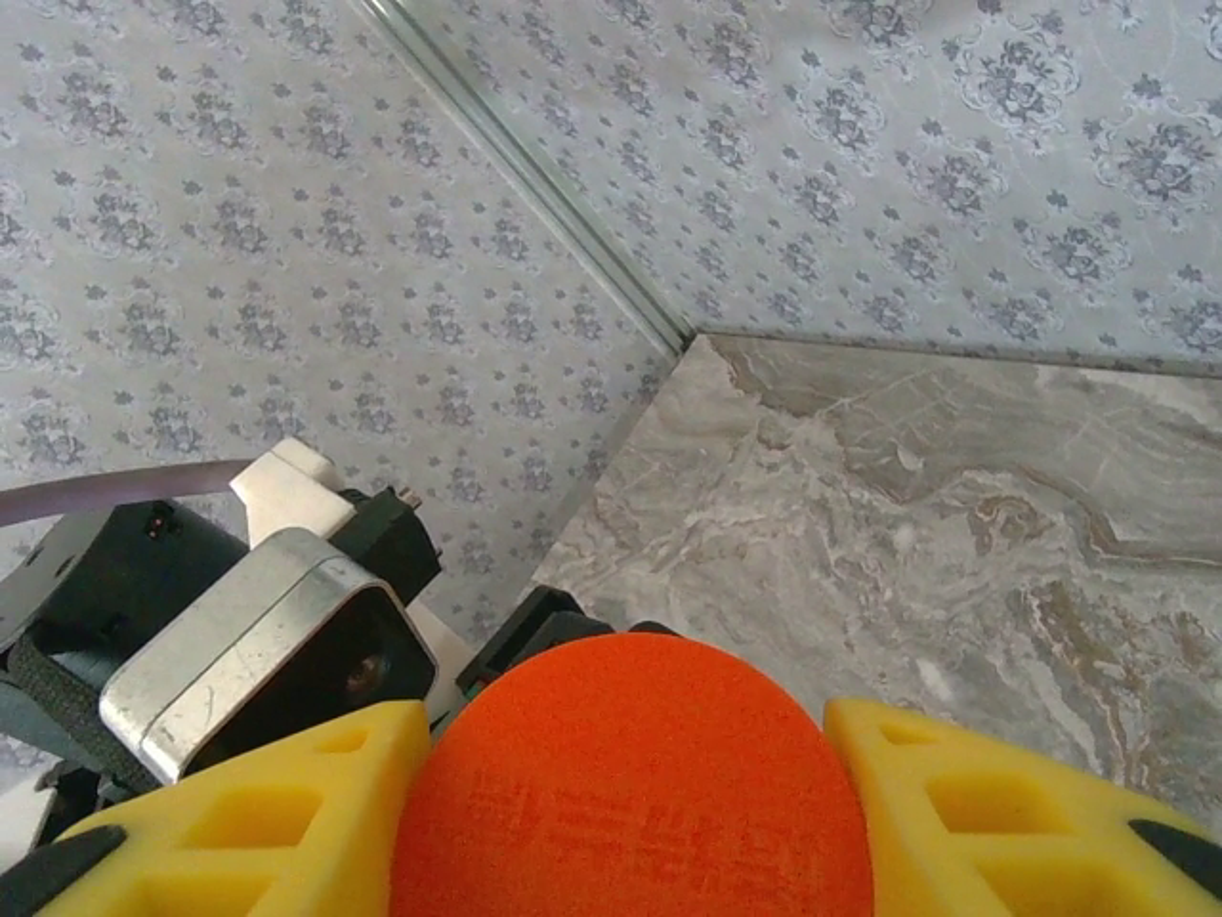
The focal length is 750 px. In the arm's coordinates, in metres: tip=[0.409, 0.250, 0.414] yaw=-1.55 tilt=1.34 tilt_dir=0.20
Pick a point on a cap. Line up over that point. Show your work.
Cap: at (631, 747)
Where the gripper would land: (622, 741)
Gap right in the picture ≈ 0.009 m
Gap up in the picture ≈ -0.008 m
Picture right, in the arm's axes = (cos(yaw), sin(yaw)) = (cos(-1.55), sin(-1.55)) = (0.021, -1.000)
Picture up, in the arm's axes = (-sin(yaw), cos(yaw)) = (1.000, 0.021)
Move = gap right × picture right + gap up × picture up = 0.009 × (0.021, -1.000) + (-0.008) × (1.000, 0.021) = (-0.008, -0.009) m
New position = tip + move = (0.409, 0.250) + (-0.008, -0.009) = (0.401, 0.241) m
Distance to move = √((-0.008)² + (-0.009)²) = 0.012 m
Already lined up (within 0.02 m)? 0.012 < 0.02, so yes
